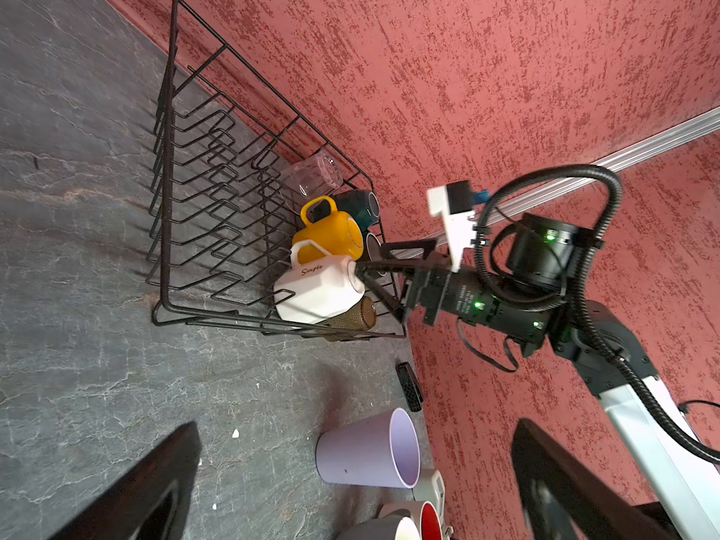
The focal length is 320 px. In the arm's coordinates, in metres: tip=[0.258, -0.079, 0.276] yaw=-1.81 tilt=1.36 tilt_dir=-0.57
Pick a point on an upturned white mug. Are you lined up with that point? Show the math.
Upturned white mug: pixel (320, 293)
Spot straight below the gripper: (2, 507)
Offset right in the picture: about 0.175 m
Offset up in the picture: about 0.218 m
Picture right, in the arm's axes = (cos(yaw), sin(yaw)) = (cos(-1.81), sin(-1.81)) = (-0.237, -0.972)
Picture up, in the arm's axes = (-sin(yaw), cos(yaw)) = (0.972, -0.237)
Move = offset right * picture right + offset up * picture up = 0.175 * (-0.237, -0.972) + 0.218 * (0.972, -0.237) = (0.170, -0.222) m
Goal = tip + move = (0.258, -0.079) + (0.170, -0.222) = (0.428, -0.301) m
Distance to move = sqrt(0.170^2 + (-0.222)^2) = 0.280 m
Lined up (within 0.02 m)? 0.280 >= 0.02, so no
